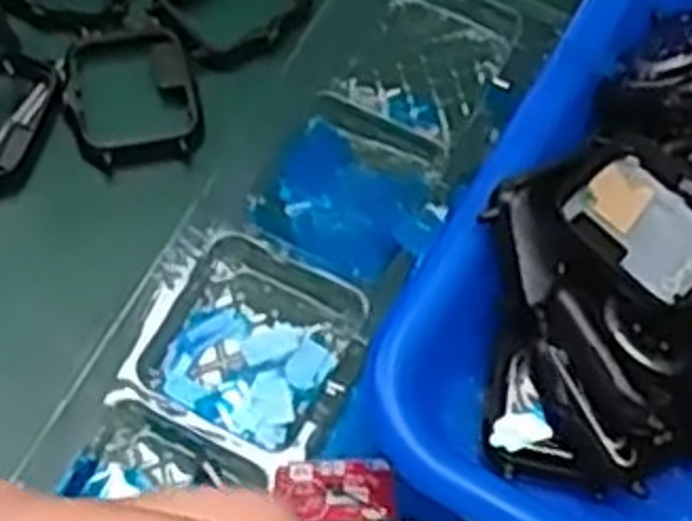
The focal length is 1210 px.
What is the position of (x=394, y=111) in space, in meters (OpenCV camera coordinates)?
(0.014, -0.044, 0.358)

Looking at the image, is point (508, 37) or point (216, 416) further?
point (508, 37)

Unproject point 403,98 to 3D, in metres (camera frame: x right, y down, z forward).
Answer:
(0.017, -0.048, 0.360)

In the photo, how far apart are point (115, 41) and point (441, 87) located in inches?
3.87

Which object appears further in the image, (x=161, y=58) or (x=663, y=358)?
(x=161, y=58)

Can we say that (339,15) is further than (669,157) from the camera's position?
Yes

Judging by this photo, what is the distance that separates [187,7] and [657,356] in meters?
0.177

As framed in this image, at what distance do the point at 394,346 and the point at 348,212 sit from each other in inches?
2.67

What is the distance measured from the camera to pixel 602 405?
283 mm

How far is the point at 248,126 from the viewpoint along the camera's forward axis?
349 millimetres

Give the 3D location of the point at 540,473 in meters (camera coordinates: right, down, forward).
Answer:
(0.046, 0.051, 0.292)

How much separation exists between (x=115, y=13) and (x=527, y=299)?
156 millimetres

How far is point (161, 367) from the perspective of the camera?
0.311 m

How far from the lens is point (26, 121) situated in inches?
13.41

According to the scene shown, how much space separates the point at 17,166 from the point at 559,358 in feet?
0.522

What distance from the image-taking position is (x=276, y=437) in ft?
1.012

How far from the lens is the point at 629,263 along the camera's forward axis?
0.977 feet

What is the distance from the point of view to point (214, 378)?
1.036 ft

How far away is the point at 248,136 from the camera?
347 millimetres

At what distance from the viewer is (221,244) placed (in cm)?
32.5
